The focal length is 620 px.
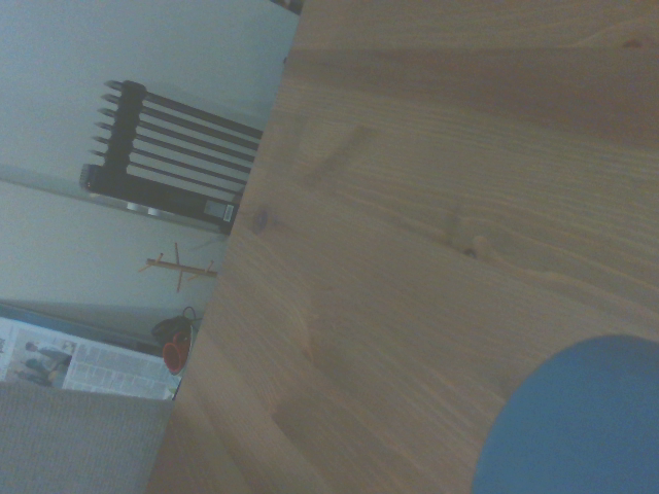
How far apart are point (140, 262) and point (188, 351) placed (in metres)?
0.537

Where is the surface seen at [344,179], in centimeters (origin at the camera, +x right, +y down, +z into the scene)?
(1.1, -4.5, 37.0)

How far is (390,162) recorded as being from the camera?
0.335 meters

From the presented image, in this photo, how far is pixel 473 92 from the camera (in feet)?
0.962

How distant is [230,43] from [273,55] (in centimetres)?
16.2

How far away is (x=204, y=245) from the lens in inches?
91.54

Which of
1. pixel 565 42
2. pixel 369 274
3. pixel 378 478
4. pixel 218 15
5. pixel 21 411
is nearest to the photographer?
pixel 565 42

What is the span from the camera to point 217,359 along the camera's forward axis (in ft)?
1.522

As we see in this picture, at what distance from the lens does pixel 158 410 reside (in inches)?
20.92

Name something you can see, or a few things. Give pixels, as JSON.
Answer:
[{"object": "mug", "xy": [577, 426]}]

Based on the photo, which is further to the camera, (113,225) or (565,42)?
(113,225)

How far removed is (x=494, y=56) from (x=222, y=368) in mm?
285

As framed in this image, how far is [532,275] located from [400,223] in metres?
0.090

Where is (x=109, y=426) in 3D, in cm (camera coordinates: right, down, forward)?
(-17.8, 14.1, 51.5)

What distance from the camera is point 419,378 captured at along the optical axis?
27.9 centimetres

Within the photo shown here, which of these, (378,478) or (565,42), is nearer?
(565,42)

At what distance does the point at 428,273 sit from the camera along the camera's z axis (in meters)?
0.289

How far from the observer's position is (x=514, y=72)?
274mm
